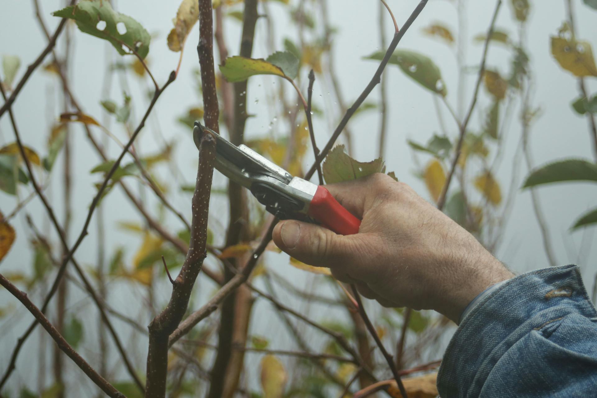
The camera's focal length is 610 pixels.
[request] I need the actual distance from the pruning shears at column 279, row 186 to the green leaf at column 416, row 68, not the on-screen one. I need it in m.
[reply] ~0.174 m.
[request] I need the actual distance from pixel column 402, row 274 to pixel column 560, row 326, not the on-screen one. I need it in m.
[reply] ~0.115 m.
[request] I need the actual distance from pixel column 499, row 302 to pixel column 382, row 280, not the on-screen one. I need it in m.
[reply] ~0.087 m.
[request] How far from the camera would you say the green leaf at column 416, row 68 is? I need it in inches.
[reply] ~20.5 in.
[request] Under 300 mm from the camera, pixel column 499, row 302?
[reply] No.
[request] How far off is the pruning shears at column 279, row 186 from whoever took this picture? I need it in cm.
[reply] ~44.0 cm.
